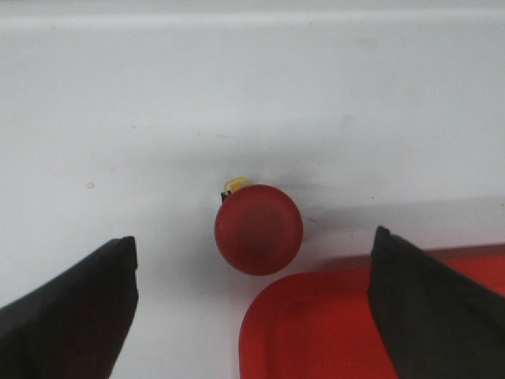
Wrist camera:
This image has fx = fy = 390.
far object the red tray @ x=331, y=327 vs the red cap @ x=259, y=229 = red tray
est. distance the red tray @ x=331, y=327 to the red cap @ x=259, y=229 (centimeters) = 11
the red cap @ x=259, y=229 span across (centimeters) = 4
